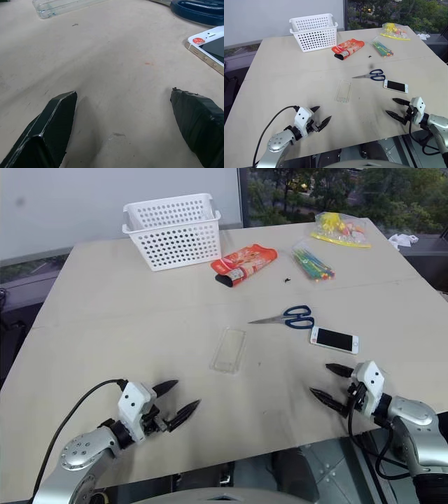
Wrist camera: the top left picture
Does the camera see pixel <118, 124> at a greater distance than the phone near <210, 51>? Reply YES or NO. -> NO
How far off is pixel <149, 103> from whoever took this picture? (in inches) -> approx. 4.1 in
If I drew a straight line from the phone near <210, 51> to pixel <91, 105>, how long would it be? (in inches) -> approx. 4.9 in
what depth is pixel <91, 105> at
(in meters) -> approx. 0.106 m
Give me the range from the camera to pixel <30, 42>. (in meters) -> approx. 0.168 m
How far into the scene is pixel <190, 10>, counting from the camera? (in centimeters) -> approx. 17.5 cm
